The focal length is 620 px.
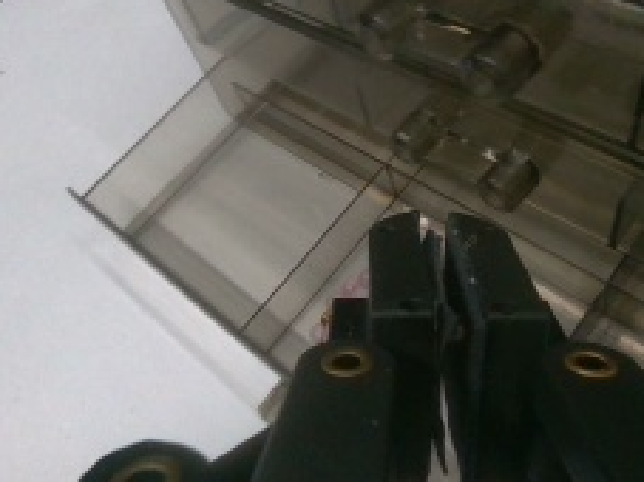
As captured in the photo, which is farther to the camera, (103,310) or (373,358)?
(103,310)

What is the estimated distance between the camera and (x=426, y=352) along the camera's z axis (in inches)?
3.10

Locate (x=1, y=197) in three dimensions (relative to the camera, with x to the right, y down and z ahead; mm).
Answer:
(-128, -18, 257)

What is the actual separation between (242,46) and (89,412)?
120mm

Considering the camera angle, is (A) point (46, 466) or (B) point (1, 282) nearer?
(A) point (46, 466)

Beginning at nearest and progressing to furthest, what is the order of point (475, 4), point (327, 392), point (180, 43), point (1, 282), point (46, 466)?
point (327, 392) → point (475, 4) → point (46, 466) → point (1, 282) → point (180, 43)

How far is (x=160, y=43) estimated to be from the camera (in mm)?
284

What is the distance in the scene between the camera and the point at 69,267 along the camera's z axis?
22.6 centimetres

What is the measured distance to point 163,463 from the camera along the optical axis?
62 mm

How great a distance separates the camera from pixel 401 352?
3.12 inches

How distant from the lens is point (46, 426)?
194mm

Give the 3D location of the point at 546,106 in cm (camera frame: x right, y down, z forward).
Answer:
(4.3, -2.6, 11.4)

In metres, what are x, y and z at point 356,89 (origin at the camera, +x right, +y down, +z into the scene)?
(0.009, -0.039, 0.159)

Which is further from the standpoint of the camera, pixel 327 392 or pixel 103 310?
pixel 103 310

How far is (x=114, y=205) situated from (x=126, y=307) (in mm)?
35

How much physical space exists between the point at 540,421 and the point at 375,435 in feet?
0.069

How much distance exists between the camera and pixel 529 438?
0.253 feet

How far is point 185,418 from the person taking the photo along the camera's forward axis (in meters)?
0.182

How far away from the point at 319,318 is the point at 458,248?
0.310 feet

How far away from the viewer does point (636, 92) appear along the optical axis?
0.096 metres

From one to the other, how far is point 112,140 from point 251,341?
11.8 cm

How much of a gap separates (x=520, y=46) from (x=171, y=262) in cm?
14.6

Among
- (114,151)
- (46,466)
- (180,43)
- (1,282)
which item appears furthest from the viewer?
(180,43)
